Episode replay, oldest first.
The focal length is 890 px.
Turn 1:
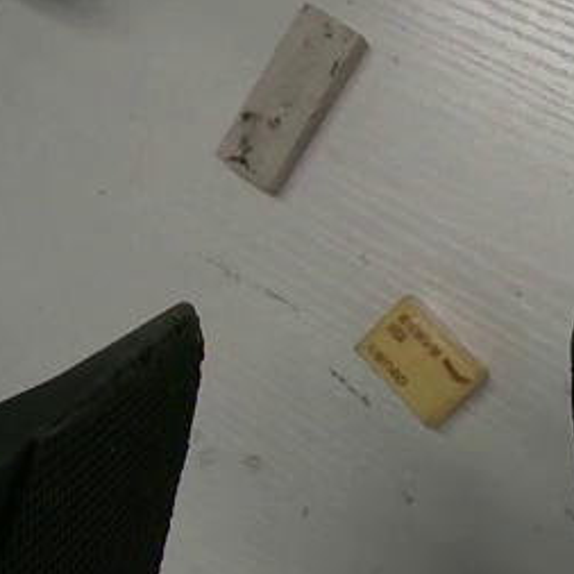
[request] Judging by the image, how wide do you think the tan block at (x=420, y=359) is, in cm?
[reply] 2.3 cm
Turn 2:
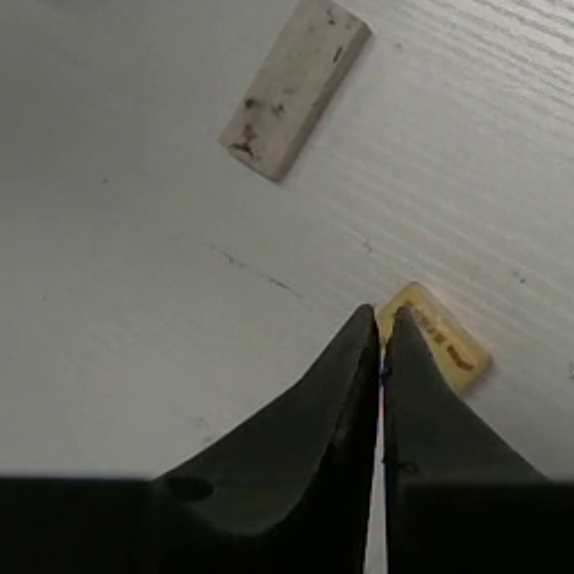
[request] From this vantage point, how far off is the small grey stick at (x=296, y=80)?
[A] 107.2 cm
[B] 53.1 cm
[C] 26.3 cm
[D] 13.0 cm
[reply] C
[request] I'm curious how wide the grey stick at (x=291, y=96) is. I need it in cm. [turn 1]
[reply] 2.3 cm
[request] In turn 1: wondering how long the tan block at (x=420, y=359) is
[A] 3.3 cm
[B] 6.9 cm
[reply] A
